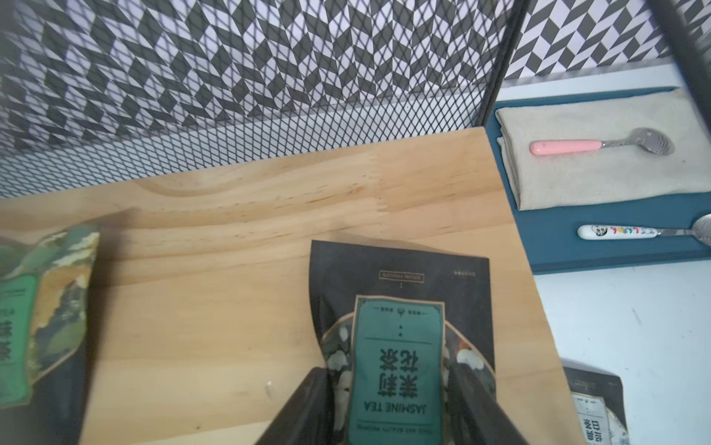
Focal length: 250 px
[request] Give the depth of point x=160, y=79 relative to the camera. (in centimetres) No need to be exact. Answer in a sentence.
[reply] Relative to the camera, point x=160, y=79 sits at a depth of 33 cm.
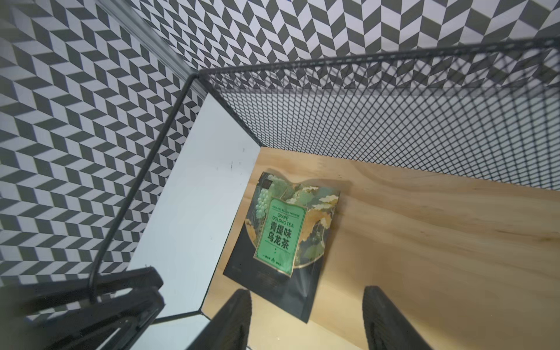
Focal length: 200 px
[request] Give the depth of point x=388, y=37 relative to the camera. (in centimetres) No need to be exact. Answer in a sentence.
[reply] Relative to the camera, point x=388, y=37 sits at a depth of 29 cm.
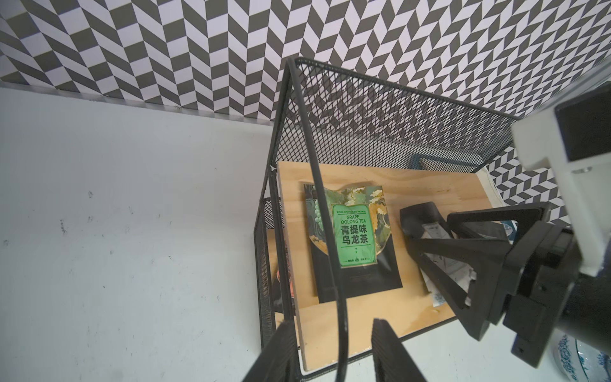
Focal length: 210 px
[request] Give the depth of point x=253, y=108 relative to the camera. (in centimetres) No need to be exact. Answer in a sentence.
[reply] Relative to the camera, point x=253, y=108 sits at a depth of 43 cm.
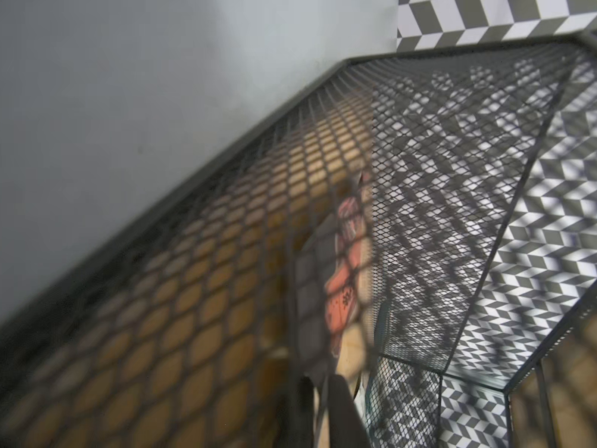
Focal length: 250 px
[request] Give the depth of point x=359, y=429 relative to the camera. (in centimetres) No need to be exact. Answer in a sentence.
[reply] Relative to the camera, point x=359, y=429 sits at a depth of 6 cm.
